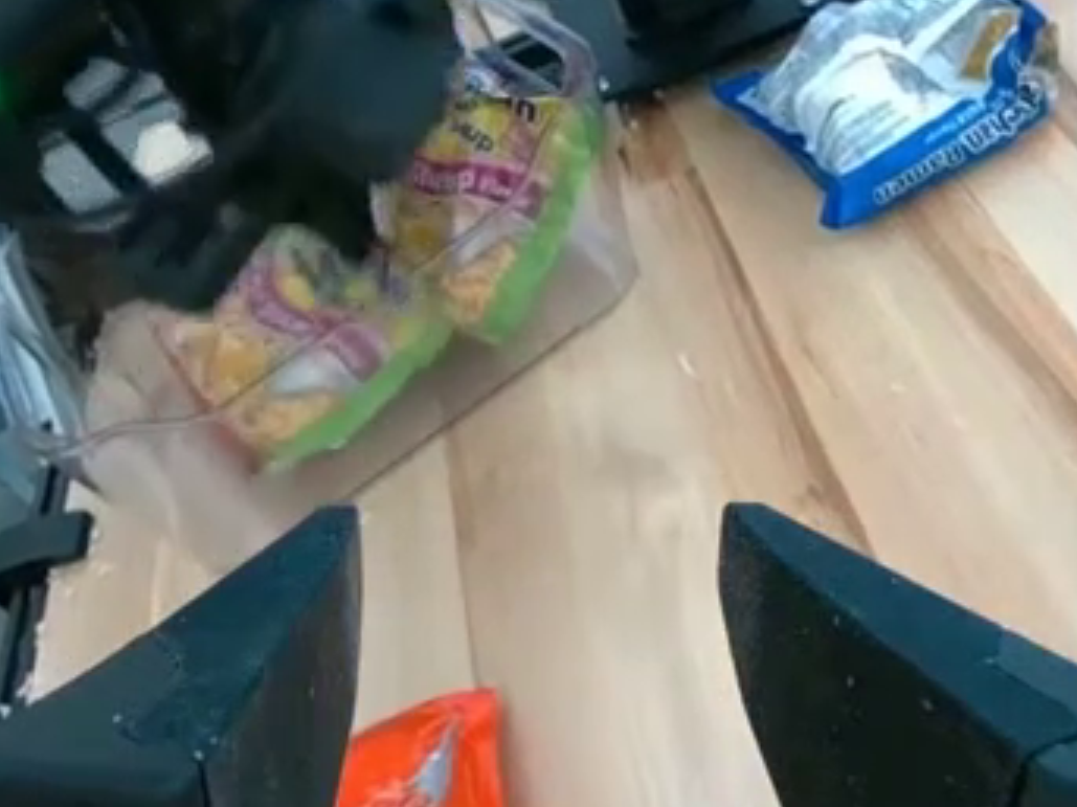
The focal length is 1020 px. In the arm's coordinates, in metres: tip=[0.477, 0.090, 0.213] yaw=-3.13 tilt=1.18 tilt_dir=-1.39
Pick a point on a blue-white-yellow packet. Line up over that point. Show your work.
Blue-white-yellow packet: at (899, 95)
Going straight down, the gripper lands: below the image
Offset right in the image ≈ 0.109 m
Offset up in the image ≈ 0.299 m
Image right, in the arm's axes = (cos(yaw), sin(yaw)) = (cos(-3.13), sin(-3.13)) = (-1.000, -0.012)
Image up, in the arm's axes = (-sin(yaw), cos(yaw)) = (0.012, -1.000)
Move = offset right × image right + offset up × image up = 0.109 × (-1.000, -0.012) + 0.299 × (0.012, -1.000) = (-0.105, -0.300) m
New position = tip + move = (0.477, 0.090) + (-0.105, -0.300) = (0.372, -0.210) m
Distance to move = √((-0.105)² + (-0.300)²) = 0.318 m
Lined up before the move (within 0.02 m)? 0.318 ≥ 0.02, so no
